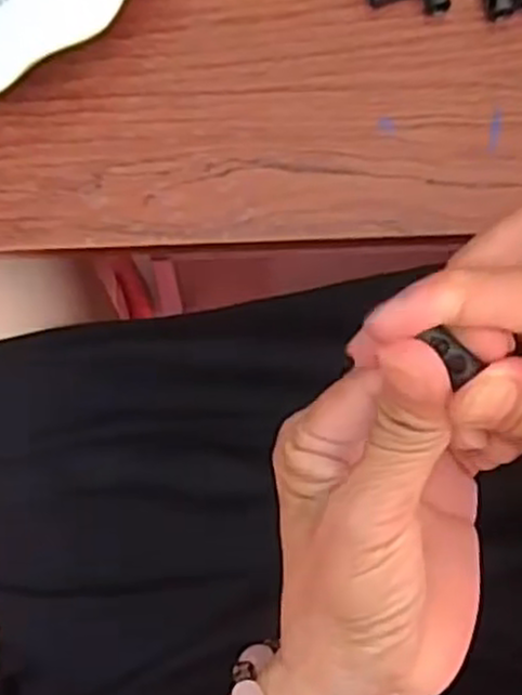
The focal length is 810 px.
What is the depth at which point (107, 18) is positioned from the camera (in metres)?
0.298

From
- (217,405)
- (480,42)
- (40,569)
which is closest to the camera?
(480,42)

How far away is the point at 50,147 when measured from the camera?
1.031 ft

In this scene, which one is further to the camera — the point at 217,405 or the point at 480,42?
the point at 217,405

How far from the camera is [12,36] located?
30.0 cm

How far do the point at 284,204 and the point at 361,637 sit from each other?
0.161 m

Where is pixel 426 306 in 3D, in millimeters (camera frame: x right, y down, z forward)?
(42, -9, 208)

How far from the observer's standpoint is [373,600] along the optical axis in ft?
0.710

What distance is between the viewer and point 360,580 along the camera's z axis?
215 mm

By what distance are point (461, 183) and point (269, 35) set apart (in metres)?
0.089

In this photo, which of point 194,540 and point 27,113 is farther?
point 194,540

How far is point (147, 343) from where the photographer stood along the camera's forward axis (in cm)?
41.8

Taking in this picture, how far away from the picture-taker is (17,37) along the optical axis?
0.300 m

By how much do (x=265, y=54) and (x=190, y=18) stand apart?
0.102 feet

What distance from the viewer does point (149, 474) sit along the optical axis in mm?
406

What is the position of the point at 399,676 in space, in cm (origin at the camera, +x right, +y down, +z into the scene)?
(4.1, 9.7, 22.8)

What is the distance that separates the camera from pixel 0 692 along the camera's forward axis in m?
0.380

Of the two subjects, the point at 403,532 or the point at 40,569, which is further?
the point at 40,569

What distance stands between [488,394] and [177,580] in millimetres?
237

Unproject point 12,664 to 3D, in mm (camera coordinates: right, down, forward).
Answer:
(-119, 153, 375)

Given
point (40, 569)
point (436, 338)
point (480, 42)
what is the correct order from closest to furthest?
point (436, 338) → point (480, 42) → point (40, 569)

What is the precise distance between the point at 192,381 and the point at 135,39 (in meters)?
0.168

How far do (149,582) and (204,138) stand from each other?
0.688 ft
